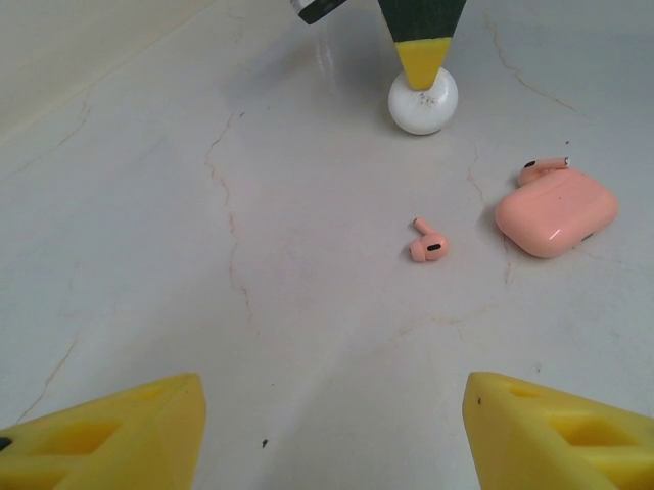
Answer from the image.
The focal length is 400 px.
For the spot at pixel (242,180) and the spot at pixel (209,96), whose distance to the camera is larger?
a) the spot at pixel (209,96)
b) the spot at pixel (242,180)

a

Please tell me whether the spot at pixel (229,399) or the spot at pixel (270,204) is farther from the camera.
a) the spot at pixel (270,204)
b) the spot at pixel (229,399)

a

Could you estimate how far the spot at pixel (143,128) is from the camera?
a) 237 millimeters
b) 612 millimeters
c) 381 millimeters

c

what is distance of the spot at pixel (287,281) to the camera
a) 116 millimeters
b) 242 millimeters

b

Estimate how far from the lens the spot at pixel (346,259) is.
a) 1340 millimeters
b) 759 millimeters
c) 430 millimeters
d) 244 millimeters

d

